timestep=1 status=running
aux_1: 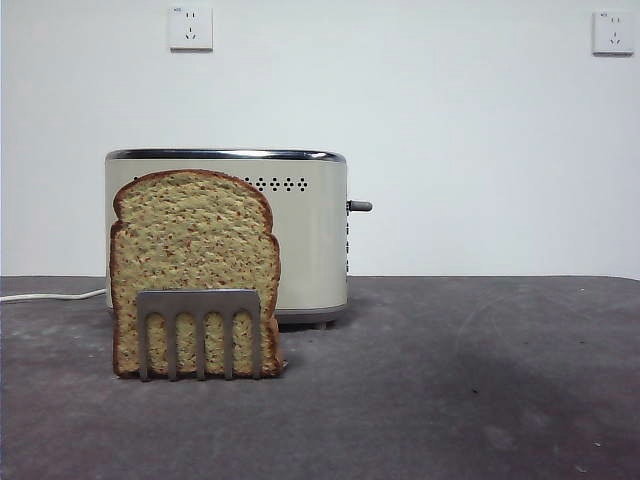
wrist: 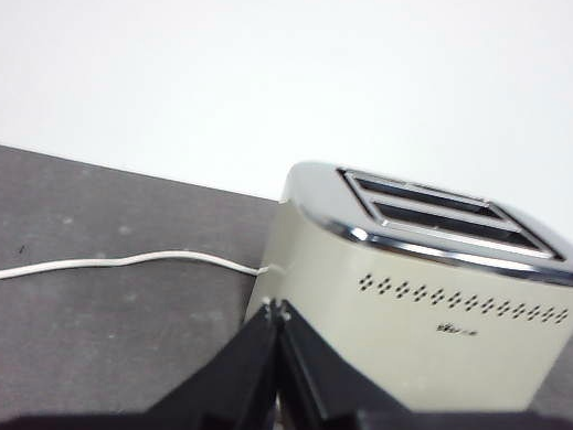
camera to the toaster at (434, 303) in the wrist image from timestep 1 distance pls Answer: ~34.8 centimeters
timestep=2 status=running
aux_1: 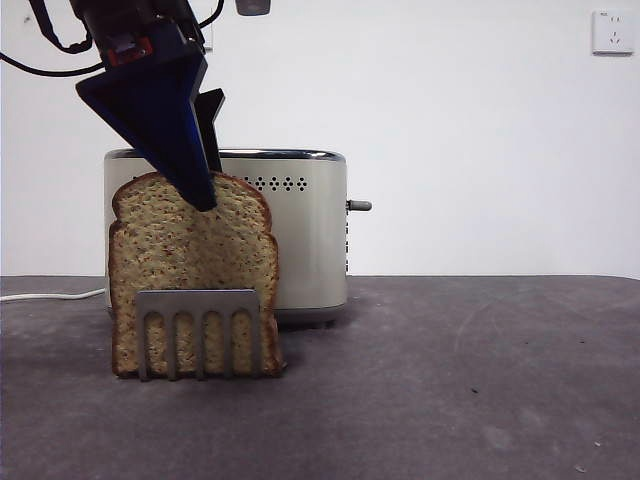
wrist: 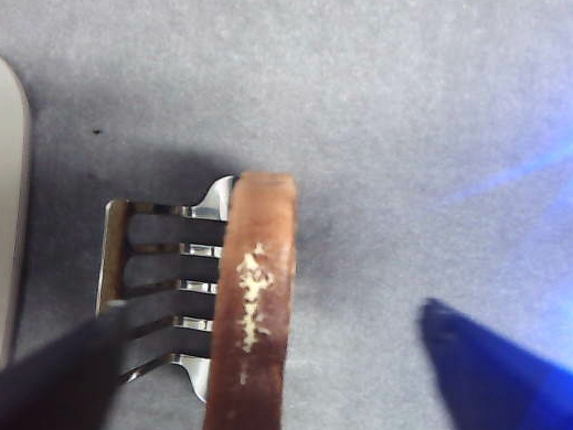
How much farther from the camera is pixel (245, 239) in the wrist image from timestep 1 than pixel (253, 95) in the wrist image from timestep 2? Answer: 41.2 centimeters
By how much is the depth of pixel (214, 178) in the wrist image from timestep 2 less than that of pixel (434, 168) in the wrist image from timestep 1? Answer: 61.0 centimeters
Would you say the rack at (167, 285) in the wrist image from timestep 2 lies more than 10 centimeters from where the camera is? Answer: yes
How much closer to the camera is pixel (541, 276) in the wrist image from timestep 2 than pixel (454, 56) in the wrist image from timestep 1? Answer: 53.9 centimeters
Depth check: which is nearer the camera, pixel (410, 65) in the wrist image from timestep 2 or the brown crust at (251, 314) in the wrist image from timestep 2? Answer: the brown crust at (251, 314) in the wrist image from timestep 2
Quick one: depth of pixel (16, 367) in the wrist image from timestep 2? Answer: ~9.4 centimeters
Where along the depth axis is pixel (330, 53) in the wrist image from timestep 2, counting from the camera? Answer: ~25.5 centimeters
